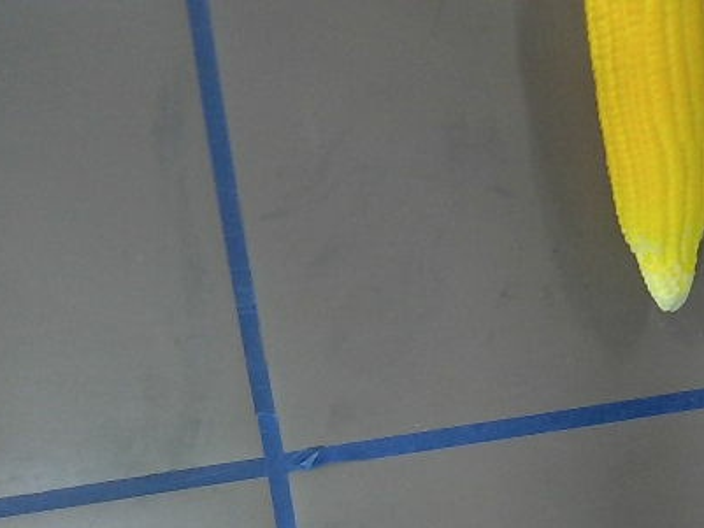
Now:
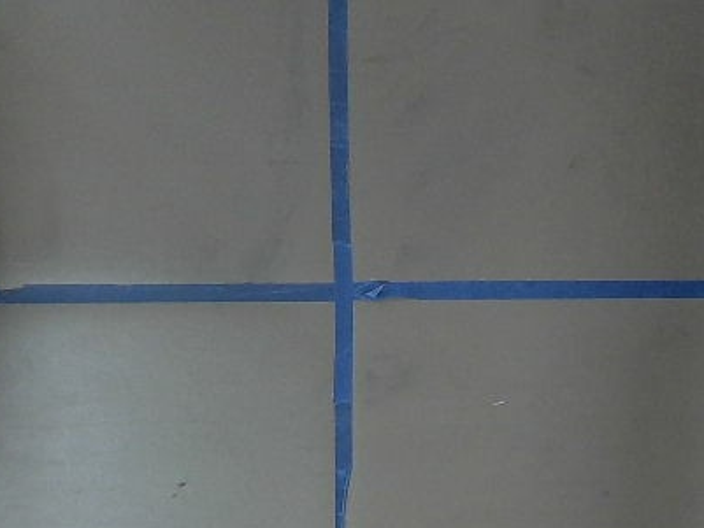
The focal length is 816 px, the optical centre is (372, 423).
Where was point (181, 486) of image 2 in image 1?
out of view
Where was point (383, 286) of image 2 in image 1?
[318, 453]
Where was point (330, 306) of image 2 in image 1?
[264, 481]
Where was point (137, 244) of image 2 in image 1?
[45, 448]
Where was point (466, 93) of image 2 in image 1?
[375, 237]
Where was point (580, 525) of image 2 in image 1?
out of view
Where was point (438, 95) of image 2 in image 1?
[344, 244]
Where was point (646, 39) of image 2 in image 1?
[562, 150]
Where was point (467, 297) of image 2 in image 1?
[412, 451]
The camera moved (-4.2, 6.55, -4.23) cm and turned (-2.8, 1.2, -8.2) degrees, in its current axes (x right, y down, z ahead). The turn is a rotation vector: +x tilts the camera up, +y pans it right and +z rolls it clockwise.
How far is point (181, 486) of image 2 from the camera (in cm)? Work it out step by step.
Same point in image 1: out of view, so can't triangulate
Depth ≈ 47.0 cm
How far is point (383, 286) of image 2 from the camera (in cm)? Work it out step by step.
Same point in image 1: (318, 453)
Lens distortion: small
With the camera's turn undone = (318, 453) rotated by (2.8, -1.2, 8.2) degrees = (300, 404)
Disparity in y = 404 − 286 = 118 px
Pixels from centre = 404 − 423 = -19 px
Depth = (focal length × move down − pixels from centre × move ahead) ÷ disparity = (816 × 6.55 − (-19) × (-4.23)) ÷ 118 = (5344.8 − 80.37) ÷ 118 = 5264.43 ÷ 118 = 44.6 cm
